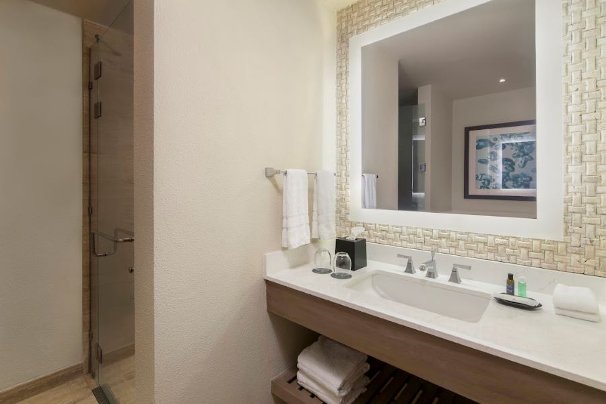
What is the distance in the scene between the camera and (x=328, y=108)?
177 centimetres

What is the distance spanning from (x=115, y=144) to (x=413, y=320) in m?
1.64

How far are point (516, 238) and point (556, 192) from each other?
0.23m

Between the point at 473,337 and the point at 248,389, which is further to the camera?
the point at 248,389

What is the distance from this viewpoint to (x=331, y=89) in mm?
1789

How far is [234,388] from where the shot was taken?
51.3 inches

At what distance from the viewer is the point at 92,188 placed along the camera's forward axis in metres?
1.91

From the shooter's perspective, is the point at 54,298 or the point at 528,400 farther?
the point at 54,298

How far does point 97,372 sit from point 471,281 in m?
2.18

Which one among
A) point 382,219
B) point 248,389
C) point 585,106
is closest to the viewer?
point 585,106

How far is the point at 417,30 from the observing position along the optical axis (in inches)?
58.7

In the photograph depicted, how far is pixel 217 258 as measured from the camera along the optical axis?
4.04ft

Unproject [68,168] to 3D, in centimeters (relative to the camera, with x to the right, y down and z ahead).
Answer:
(-147, -21, 187)

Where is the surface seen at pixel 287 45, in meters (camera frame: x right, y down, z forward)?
(-0.08, -0.79, 1.50)

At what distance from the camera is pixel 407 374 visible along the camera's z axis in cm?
149

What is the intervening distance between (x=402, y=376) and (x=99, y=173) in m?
2.05

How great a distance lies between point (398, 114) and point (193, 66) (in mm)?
1032

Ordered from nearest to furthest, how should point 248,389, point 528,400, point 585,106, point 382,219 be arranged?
point 528,400, point 585,106, point 248,389, point 382,219

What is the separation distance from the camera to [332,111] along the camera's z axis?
180 centimetres

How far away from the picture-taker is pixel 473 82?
135cm

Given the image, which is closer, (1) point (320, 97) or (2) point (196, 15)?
(2) point (196, 15)

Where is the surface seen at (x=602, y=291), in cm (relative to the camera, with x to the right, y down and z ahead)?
(106, 32, 105)

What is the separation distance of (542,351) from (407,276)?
64 centimetres
